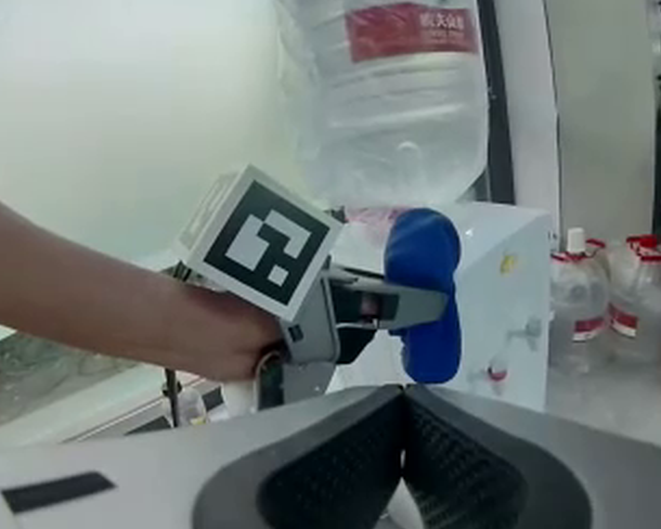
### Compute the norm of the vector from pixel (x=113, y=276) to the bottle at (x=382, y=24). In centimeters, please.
Around 31.6 cm

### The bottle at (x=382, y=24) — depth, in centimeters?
Around 27.9 cm

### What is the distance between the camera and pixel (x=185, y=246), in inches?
Around 7.6 in

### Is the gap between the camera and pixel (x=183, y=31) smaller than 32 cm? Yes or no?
No

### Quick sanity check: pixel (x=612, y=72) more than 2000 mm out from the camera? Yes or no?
No

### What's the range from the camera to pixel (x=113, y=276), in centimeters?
Around 18.5 cm

